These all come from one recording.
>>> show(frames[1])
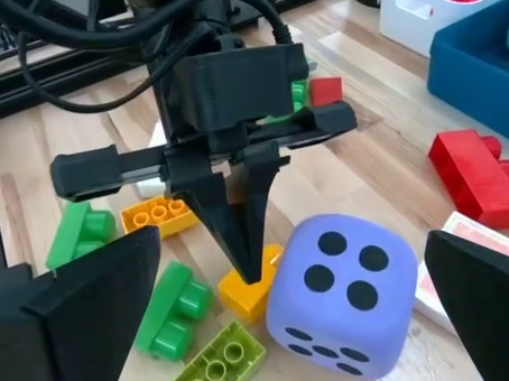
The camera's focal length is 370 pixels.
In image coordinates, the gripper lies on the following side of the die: left.
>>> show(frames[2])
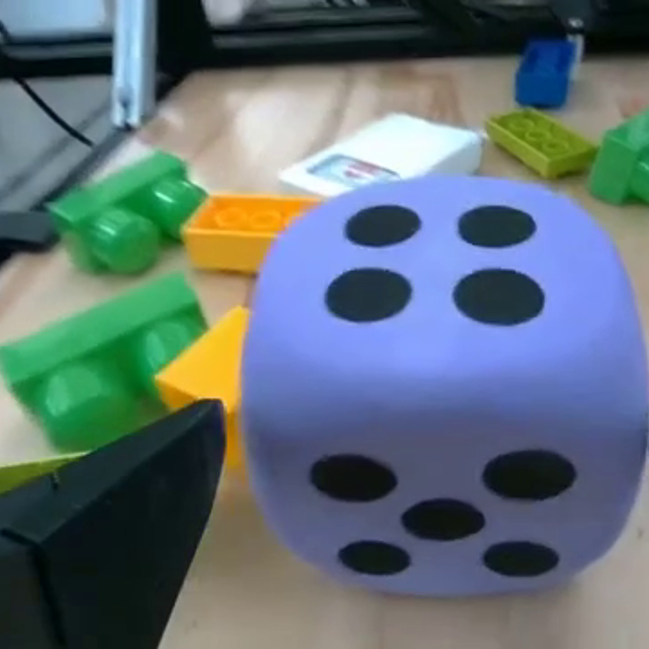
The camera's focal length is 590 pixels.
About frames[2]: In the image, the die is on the right.
